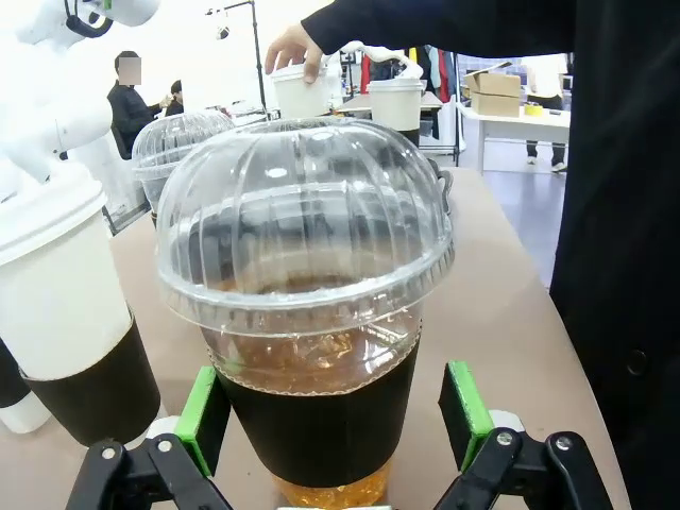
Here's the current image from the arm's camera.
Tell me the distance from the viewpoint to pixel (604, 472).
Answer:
Roughly 16.0 centimeters
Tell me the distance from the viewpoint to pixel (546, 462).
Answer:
Roughly 8.1 centimeters
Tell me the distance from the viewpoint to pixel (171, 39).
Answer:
Roughly 222.5 centimeters
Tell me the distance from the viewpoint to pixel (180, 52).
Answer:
Roughly 224.4 centimeters
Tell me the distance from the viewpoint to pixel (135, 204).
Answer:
Roughly 330.9 centimeters
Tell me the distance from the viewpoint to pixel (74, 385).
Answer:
Roughly 14.6 centimeters
